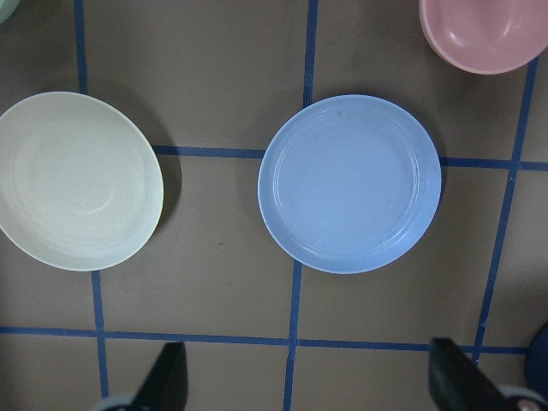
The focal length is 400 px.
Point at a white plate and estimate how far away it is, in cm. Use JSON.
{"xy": [73, 180], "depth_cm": 45.3}
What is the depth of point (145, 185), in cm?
44.9
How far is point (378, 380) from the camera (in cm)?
52.5
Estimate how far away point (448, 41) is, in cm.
40.6
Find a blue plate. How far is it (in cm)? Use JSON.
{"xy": [350, 183], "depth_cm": 45.3}
